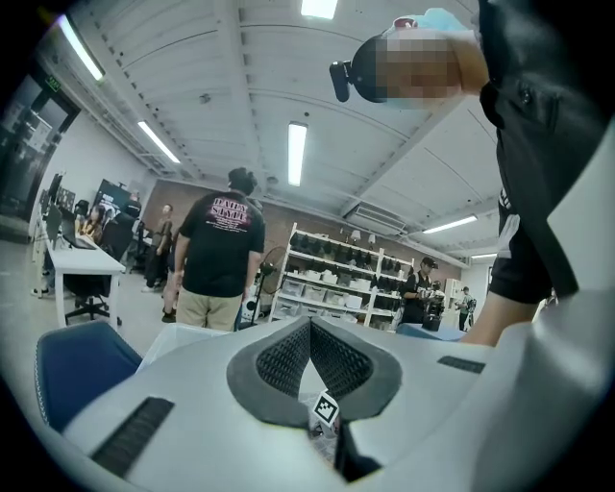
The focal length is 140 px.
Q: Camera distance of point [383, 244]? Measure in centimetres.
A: 364.4 centimetres
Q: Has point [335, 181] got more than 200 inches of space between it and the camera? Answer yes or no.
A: No
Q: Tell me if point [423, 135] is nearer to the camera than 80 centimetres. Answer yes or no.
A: No
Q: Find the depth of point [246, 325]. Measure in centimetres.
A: 202.9 centimetres
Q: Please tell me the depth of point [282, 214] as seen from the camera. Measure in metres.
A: 3.422 metres
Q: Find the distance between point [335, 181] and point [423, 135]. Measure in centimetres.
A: 167.3 centimetres
